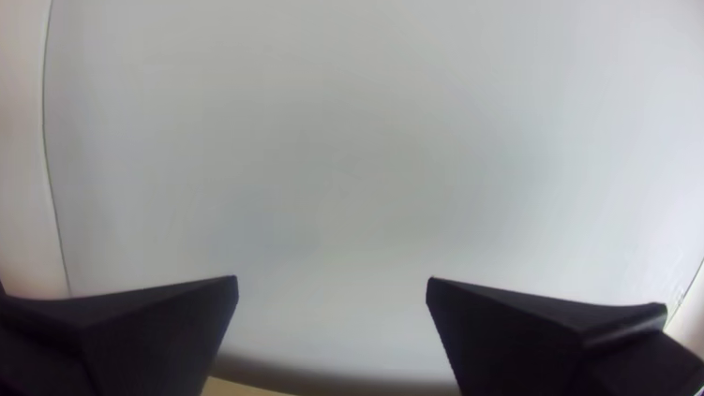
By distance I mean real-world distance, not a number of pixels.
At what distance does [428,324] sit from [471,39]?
1.610 ft

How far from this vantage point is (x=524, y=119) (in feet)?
1.40

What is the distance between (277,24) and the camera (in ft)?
1.25

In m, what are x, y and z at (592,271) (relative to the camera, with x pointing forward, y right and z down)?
(0.537, 0.518, 0.153)

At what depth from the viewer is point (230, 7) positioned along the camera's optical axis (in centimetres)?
36.7

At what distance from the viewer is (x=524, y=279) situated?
0.54 m

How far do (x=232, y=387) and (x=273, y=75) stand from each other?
20.29 inches

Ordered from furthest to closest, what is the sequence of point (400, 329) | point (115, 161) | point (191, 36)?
point (400, 329) > point (115, 161) > point (191, 36)

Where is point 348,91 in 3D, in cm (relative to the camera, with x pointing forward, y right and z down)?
(41.6, -0.4, -14.3)

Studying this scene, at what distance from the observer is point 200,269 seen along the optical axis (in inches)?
20.64

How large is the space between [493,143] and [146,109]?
1.738 feet

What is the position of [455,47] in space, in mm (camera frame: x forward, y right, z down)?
(393, 143, -206)

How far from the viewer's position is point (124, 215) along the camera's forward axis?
19.15 inches

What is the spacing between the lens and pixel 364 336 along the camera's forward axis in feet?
1.89

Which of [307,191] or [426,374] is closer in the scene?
[307,191]

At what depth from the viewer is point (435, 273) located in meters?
0.53

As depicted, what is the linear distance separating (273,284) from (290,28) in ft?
1.34

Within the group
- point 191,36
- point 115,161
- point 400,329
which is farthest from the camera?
point 400,329

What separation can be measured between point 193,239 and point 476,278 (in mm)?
496

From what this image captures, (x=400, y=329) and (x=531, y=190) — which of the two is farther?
(x=400, y=329)

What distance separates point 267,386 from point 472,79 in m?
0.74

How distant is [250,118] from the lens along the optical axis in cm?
42.7

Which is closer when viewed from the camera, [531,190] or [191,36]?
[191,36]
